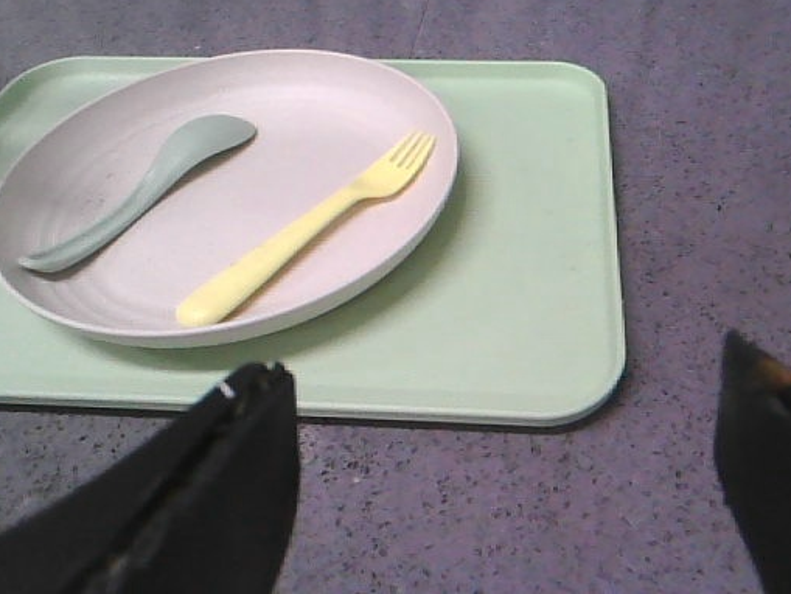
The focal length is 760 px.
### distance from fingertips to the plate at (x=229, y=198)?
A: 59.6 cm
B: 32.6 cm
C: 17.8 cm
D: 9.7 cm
B

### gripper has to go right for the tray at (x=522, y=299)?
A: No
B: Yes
B

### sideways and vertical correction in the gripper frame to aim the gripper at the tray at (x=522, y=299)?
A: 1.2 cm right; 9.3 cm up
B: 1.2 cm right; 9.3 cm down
B

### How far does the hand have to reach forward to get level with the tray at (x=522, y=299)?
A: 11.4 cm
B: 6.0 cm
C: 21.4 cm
C

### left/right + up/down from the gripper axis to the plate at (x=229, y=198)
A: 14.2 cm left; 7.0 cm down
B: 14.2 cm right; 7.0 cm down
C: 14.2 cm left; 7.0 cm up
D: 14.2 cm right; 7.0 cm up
A

